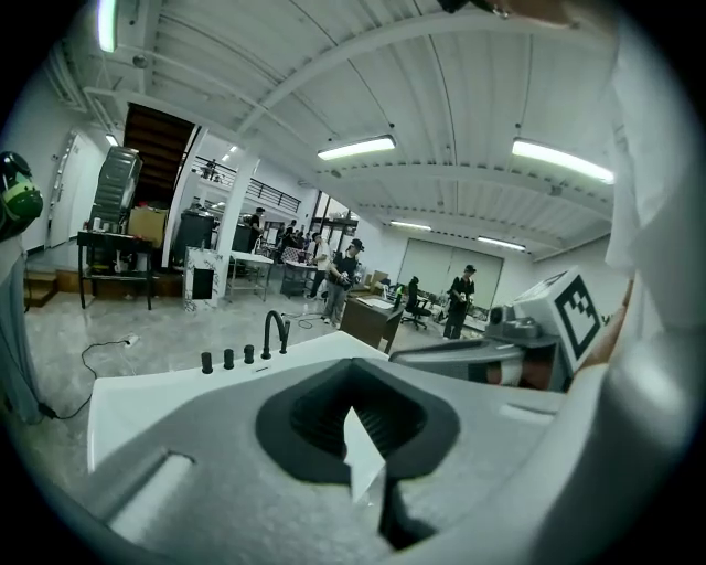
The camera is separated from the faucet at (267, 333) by 0.74m.
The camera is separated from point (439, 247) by 5.17m.
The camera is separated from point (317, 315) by 3.08m.
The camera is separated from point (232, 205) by 2.16m.
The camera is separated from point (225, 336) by 1.60m.
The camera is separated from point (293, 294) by 3.79m.
